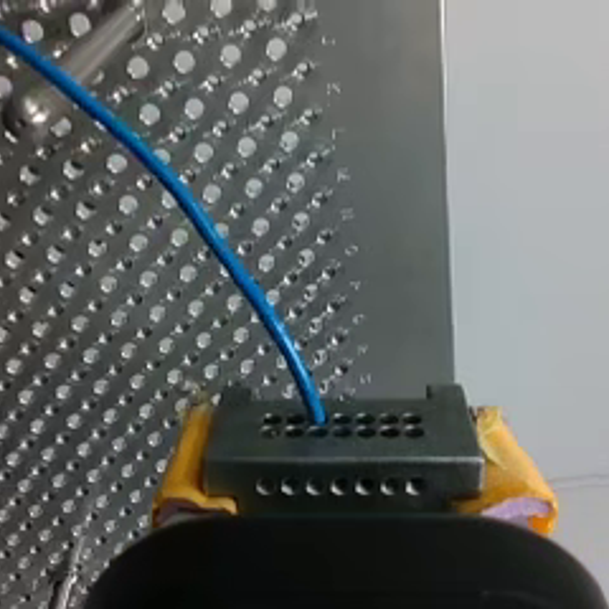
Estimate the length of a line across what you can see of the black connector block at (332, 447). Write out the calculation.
Real size ≈ 4.0 cm
Opposite edges: (206, 447), (478, 447)
Size in the image = 478 - 206 = 272 px
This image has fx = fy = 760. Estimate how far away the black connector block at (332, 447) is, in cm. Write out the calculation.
Distance from the camera = focal length · real size / size in the image = 760 · 4.0 / 272 = 11.2 cm
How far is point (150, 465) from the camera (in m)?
0.446
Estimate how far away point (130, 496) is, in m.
0.457
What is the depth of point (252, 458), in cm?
11.2
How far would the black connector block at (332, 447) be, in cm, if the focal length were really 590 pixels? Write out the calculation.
Distance from the camera = focal length · real size / size in the image = 590 · 4.0 / 272 = 8.7 cm
